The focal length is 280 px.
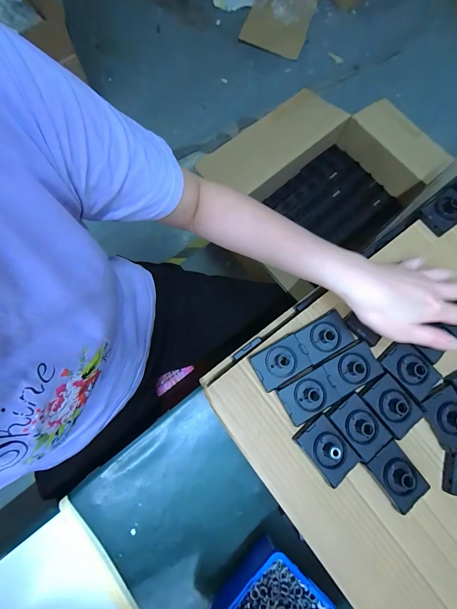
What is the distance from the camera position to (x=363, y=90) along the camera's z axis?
138.5cm

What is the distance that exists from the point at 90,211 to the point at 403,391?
0.36 metres

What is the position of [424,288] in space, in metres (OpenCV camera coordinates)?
(0.188, -0.015, 0.266)

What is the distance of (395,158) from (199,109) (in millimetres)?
947

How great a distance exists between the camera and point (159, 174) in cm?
25.4

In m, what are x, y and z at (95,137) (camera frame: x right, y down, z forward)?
(-0.096, -0.121, 0.200)

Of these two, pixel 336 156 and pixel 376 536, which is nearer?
pixel 376 536

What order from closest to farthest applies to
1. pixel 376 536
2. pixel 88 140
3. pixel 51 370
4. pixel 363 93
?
pixel 88 140 < pixel 51 370 < pixel 376 536 < pixel 363 93

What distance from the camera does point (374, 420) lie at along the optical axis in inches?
11.58

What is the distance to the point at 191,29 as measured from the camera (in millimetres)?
1450

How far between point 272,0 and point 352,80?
59.3 centimetres

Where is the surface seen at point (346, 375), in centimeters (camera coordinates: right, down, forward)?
(12.9, 7.8, 30.3)

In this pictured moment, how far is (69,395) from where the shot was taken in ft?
0.83

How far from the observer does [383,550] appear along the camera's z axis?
280 millimetres

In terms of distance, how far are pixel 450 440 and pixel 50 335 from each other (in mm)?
406

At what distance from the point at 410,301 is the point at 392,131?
3.016ft

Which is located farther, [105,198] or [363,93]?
[363,93]

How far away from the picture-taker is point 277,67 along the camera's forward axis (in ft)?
4.56

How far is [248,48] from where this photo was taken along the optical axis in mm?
1402

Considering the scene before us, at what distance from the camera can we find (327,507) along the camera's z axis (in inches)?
11.14

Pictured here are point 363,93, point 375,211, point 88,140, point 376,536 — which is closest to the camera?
point 88,140

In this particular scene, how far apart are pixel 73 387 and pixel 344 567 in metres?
0.31

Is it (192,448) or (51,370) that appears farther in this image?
(192,448)
